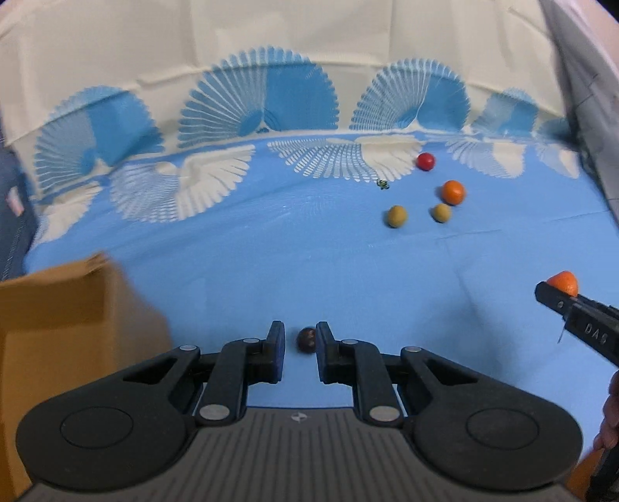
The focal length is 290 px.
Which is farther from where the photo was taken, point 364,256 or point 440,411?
point 364,256

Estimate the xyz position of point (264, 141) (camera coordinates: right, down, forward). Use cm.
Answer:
(-7.4, -18.4, 45.6)

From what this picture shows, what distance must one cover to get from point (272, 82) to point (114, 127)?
267mm

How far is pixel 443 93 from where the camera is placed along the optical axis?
0.462 meters

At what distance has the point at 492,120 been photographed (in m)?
0.527

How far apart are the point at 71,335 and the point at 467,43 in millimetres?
785

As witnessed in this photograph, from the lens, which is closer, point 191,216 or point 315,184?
point 191,216

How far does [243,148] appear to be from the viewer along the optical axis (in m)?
0.444

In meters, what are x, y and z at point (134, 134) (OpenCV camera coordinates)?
(-0.281, -0.191, 0.380)

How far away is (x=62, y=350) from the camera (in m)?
0.225

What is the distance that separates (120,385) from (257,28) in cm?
45.8

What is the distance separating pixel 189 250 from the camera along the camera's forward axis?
1.133 feet

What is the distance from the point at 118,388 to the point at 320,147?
0.456m

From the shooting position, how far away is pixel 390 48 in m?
0.394

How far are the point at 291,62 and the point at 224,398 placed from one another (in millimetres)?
458

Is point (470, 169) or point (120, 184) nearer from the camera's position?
point (120, 184)

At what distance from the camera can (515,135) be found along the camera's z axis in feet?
1.845

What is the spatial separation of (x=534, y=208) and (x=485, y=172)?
0.120m

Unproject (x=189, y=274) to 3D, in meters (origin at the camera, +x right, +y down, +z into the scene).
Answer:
(-0.144, 0.028, 0.327)

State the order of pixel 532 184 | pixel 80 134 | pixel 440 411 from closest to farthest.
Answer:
pixel 440 411 < pixel 80 134 < pixel 532 184

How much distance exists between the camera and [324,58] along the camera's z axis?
0.388 meters

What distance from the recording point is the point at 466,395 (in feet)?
0.199

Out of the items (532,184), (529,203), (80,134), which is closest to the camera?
(80,134)
